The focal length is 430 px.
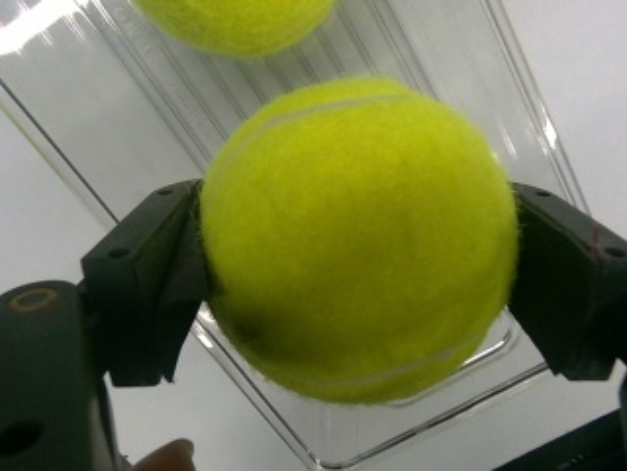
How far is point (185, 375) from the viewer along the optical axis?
20.1cm

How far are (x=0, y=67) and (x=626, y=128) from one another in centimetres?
23.7

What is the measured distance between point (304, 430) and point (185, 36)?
18.2cm

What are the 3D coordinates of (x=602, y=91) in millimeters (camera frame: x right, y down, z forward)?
(111, -56, 158)

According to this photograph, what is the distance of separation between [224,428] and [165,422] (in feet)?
0.094

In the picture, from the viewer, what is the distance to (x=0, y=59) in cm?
15.5

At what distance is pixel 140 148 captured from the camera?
0.165 meters

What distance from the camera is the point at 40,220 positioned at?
17.5 cm

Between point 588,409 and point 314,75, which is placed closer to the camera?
point 314,75

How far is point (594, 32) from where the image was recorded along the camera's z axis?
5.96 inches

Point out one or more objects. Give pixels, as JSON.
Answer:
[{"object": "tennis ball", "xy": [359, 236]}, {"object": "clear tray", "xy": [110, 108]}]

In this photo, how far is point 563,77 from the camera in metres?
0.157

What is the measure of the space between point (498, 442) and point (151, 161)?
21.5 centimetres

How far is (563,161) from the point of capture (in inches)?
6.60

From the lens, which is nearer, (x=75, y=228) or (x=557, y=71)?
(x=557, y=71)

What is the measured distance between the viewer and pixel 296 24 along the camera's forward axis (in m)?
0.107

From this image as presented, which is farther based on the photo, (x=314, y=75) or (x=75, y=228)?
(x=75, y=228)

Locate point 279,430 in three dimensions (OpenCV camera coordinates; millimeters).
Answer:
(-17, 97, 212)
